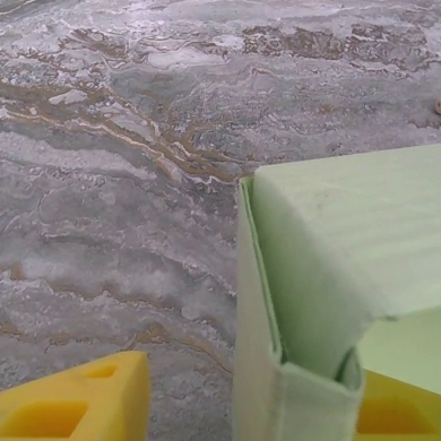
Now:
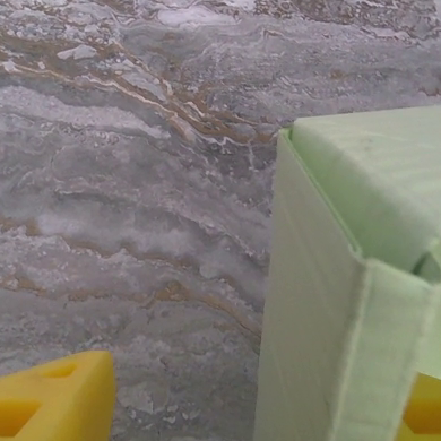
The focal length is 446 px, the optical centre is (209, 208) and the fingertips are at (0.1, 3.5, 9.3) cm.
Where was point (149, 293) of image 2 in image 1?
[130, 336]
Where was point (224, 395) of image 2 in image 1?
out of view
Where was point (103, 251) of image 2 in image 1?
[86, 294]
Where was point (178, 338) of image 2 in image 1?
[157, 382]
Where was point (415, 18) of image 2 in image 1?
[405, 50]
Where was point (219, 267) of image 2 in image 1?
[202, 308]
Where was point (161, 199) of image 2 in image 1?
[145, 240]
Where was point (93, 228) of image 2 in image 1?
[77, 271]
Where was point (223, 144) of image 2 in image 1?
[208, 183]
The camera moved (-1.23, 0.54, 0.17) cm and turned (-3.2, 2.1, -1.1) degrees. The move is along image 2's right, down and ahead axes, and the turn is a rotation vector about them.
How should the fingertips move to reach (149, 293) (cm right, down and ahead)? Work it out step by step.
Same point in image 1: (130, 336)
Lens distortion: small
Without the rotation = (130, 336) rotated by (3.2, -2.1, 1.1) degrees = (112, 309)
Shift in x = 112 - 149 = -37 px
Pixels from centre = 112 - 209 = -97 px
Depth = (focal length · move right - pixels from centre · move ahead) / shift = (446 · (-1.23) - (-97) · 0.17) / (-37) = (-548.58 - (-16.49)) / (-37) = -532.09 / (-37) = 14.4 cm
Right of the camera = (x - centre x) · depth / focal length = (149 - 209) · 14.4 / 446 = -1.9 cm
Down from the camera = (y - centre y) · depth / focal length = (293 - 208) · 14.4 / 446 = 2.7 cm
Offset = (right, down, depth) - fingertips = (-1.9, 2.7, 14.4) - (0.1, 3.5, 9.3) = (-2.0, -0.8, 5.1) cm
Is that point where the fingertips would close? no
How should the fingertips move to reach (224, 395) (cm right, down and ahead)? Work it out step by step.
Same point in image 1: out of view, so can't triangulate
Depth ≈ 13.2 cm
Right of the camera = (x - centre x) · depth / focal length = (224 - 209) · 13.2 / 446 = 0.4 cm
Down from the camera = (y - centre y) · depth / focal length = (395 - 208) · 13.2 / 446 = 5.5 cm
Offset = (right, down, depth) - fingertips = (0.4, 5.5, 13.2) - (0.1, 3.5, 9.3) = (0.3, 2.0, 3.9) cm
Is that point where the fingertips would close? no
